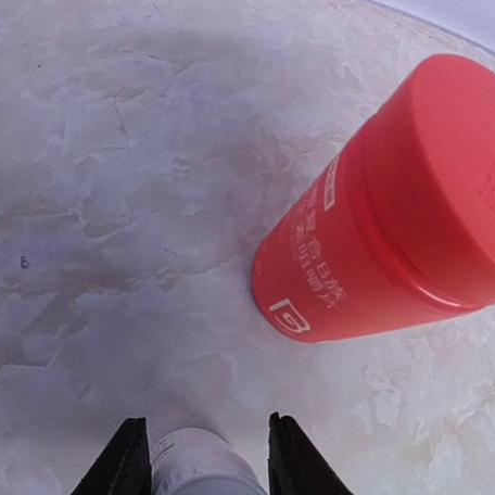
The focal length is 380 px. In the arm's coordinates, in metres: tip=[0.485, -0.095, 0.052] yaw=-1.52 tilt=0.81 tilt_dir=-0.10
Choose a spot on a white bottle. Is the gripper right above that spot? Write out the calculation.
White bottle: at (201, 472)
Going straight down, the gripper lands at: (191, 417)
Offset right in the image ≈ -0.004 m
Offset up in the image ≈ -0.008 m
Image right, in the arm's axes = (cos(yaw), sin(yaw)) = (cos(-1.52), sin(-1.52)) = (0.051, -0.999)
Image up, in the arm's axes = (-sin(yaw), cos(yaw)) = (0.999, 0.051)
Move = offset right × image right + offset up × image up = -0.004 × (0.051, -0.999) + (-0.008) × (0.999, 0.051) = (-0.008, 0.004) m
Goal = tip + move = (0.485, -0.095) + (-0.008, 0.004) = (0.477, -0.091) m
Distance to move = √((-0.008)² + 0.004²) = 0.009 m
Lined up (within 0.02 m)? 0.009 < 0.02, so yes
